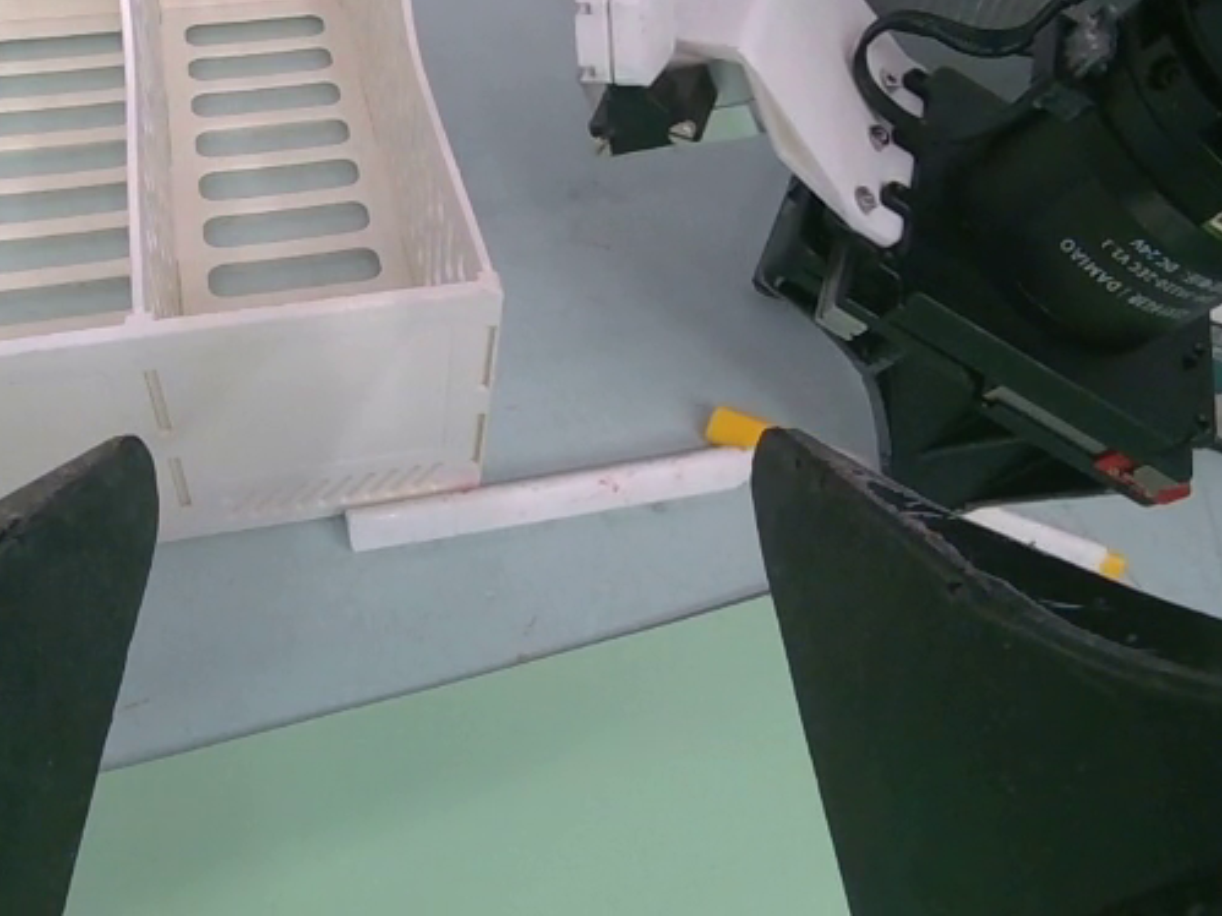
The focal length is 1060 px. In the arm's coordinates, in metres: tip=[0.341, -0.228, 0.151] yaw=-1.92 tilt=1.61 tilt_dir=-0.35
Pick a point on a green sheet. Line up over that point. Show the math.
Green sheet: at (517, 770)
Spot straight below the gripper: (417, 796)
Gap right in the image ~ 0.024 m
Gap up in the image ~ 0.007 m
Image right, in the arm's axes = (cos(yaw), sin(yaw)) = (cos(-1.92), sin(-1.92)) = (-0.342, -0.940)
Image up, in the arm's axes = (-sin(yaw), cos(yaw)) = (0.940, -0.342)
Move = gap right * image right + gap up * image up = 0.024 * (-0.342, -0.940) + 0.007 * (0.940, -0.342) = (-0.002, -0.025) m
Target = tip + move = (0.341, -0.228) + (-0.002, -0.025) = (0.339, -0.253) m
Length of the move = sqrt((-0.002)**2 + (-0.025)**2) = 0.025 m
Lined up to begin with (within 0.02 m)? 0.025 >= 0.02, so no
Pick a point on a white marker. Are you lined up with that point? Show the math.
White marker: at (542, 495)
Spot straight below the gripper: (417, 796)
Gap right in the image ~ 0.035 m
Gap up in the image ~ 0.083 m
Image right, in the arm's axes = (cos(yaw), sin(yaw)) = (cos(-1.92), sin(-1.92)) = (-0.342, -0.940)
Image up, in the arm's axes = (-sin(yaw), cos(yaw)) = (0.940, -0.342)
Move = gap right * image right + gap up * image up = 0.035 * (-0.342, -0.940) + 0.083 * (0.940, -0.342) = (0.066, -0.061) m
Target = tip + move = (0.341, -0.228) + (0.066, -0.061) = (0.407, -0.289) m
Length of the move = sqrt(0.066**2 + (-0.061)**2) = 0.090 m
Lined up (within 0.02 m)? 0.090 >= 0.02, so no
